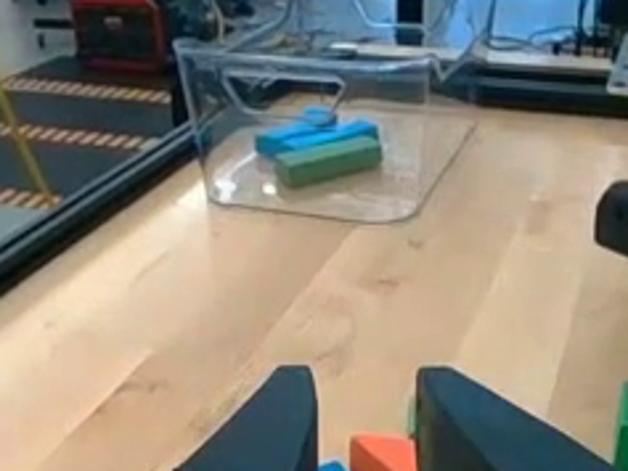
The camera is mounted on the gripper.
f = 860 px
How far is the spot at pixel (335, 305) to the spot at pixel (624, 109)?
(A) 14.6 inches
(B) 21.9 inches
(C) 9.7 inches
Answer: A
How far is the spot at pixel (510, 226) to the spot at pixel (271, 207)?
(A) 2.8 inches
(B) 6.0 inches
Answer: B
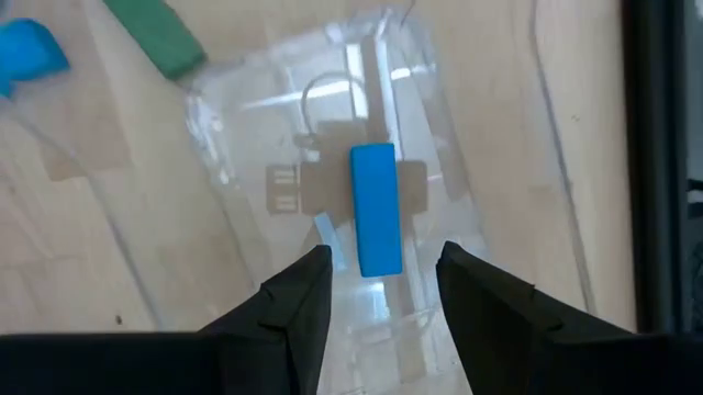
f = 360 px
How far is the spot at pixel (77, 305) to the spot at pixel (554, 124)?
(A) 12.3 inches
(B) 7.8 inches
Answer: A
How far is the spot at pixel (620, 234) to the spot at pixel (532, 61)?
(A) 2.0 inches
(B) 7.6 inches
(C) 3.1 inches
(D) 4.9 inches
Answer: D
